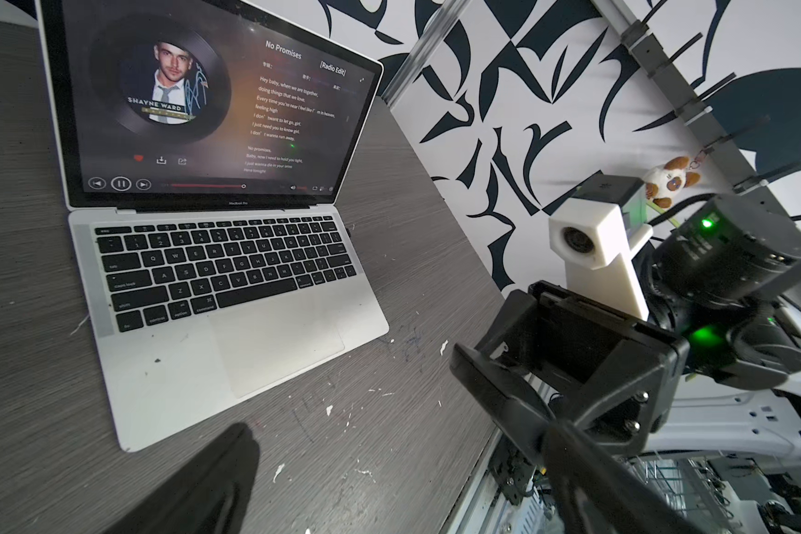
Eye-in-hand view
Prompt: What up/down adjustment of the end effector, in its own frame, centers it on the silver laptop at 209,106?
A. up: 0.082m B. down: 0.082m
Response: A

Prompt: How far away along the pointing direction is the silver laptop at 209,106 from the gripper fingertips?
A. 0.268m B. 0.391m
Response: A

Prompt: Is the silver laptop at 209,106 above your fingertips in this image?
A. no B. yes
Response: B

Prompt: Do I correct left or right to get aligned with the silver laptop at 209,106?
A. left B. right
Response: A

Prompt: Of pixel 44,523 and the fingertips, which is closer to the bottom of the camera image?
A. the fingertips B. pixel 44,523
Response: B

